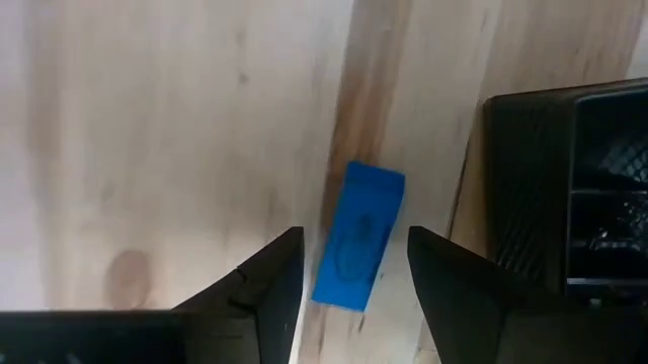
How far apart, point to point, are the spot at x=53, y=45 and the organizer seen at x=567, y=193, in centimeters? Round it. They're about 15 centimeters apart.
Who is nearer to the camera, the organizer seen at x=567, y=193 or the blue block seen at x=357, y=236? The organizer sits closer.
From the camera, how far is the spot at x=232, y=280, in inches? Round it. I'd estimate 3 inches.
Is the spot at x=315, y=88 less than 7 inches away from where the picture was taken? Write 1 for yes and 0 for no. 1
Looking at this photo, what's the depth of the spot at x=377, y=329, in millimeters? Approximately 120 millimeters.
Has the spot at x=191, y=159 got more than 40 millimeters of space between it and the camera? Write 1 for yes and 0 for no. 1
